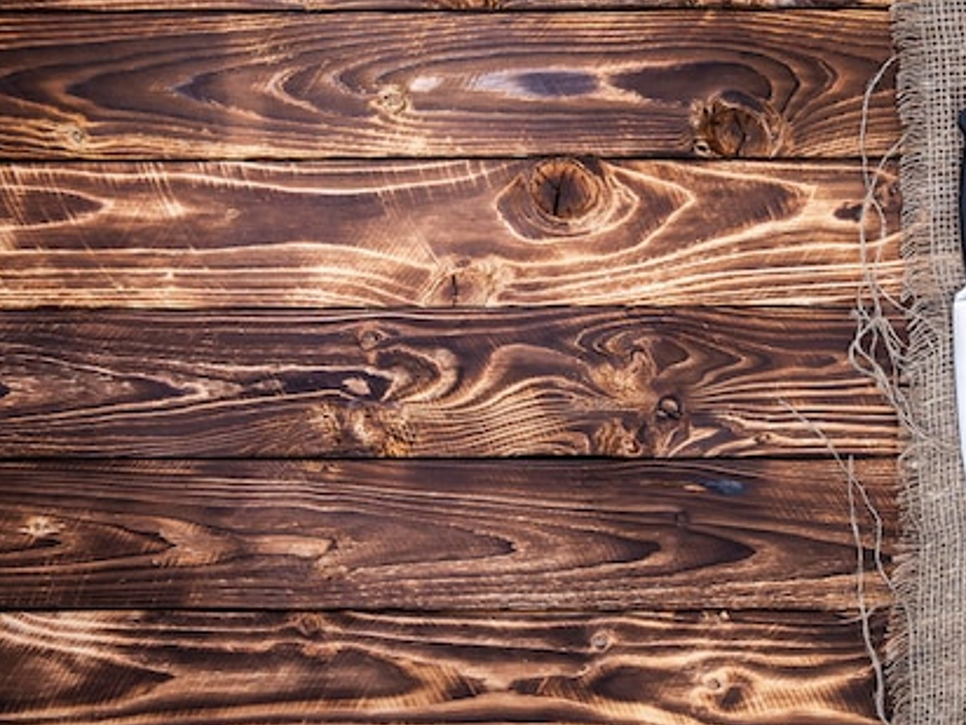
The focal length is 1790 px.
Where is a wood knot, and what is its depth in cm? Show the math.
Pixel: (737, 127)
Opposite edges: (692, 125), (781, 130)
Size in pixels = √((781 - 692)² + (130 - 125)²) = 89 px
Physical size ≈ 5.6 cm
Distance = focal length · physical size / size in pixels = 1790 · 5.6 / 89 = 112.6 cm
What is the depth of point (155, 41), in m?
1.137
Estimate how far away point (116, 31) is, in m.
1.138
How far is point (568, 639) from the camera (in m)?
1.138
